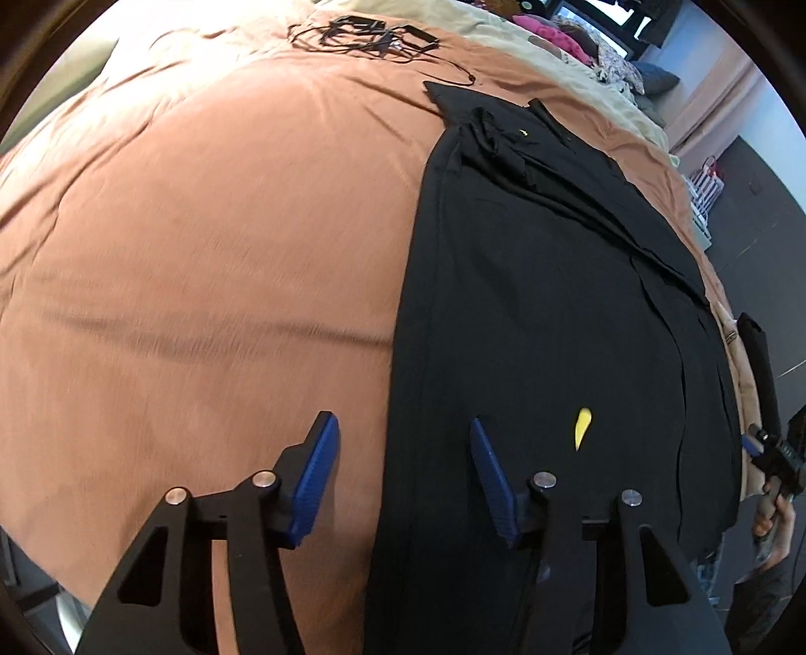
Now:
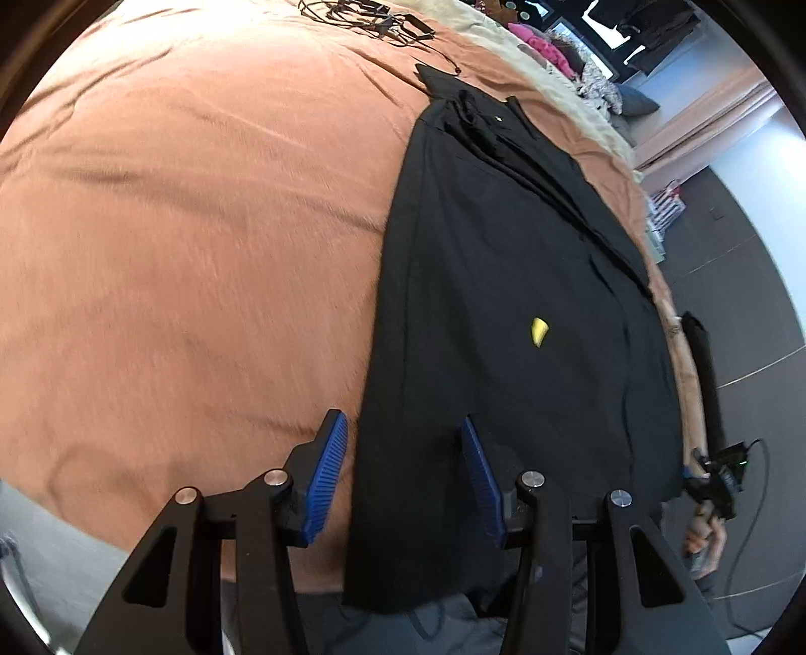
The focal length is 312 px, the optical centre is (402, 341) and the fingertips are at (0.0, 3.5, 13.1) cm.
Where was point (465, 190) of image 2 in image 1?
[490, 253]
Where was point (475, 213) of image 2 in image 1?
[504, 280]
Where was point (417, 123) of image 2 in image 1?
[428, 166]
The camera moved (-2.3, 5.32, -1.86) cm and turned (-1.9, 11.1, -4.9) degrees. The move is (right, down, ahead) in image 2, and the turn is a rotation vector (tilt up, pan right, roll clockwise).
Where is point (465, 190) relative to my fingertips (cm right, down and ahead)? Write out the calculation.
In image 1: (490, 253)
Lens distortion: too large to triangulate
Estimated depth ≈ 21.1 cm
Right of the camera ≈ 4.7 cm
Down from the camera ≈ -11.3 cm
Offset = (right, down, depth) - fingertips = (4.7, -11.3, 21.1) - (0.0, 3.5, 13.1) = (4.7, -14.8, 8.0) cm
Would closing now pinch that exact spot? no
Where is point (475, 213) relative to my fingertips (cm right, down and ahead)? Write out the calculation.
In image 1: (504, 280)
Lens distortion: too large to triangulate
Estimated depth ≈ 20.5 cm
Right of the camera ≈ 5.2 cm
Down from the camera ≈ -9.1 cm
Offset = (right, down, depth) - fingertips = (5.2, -9.1, 20.5) - (0.0, 3.5, 13.1) = (5.2, -12.6, 7.4) cm
Would closing now pinch that exact spot? no
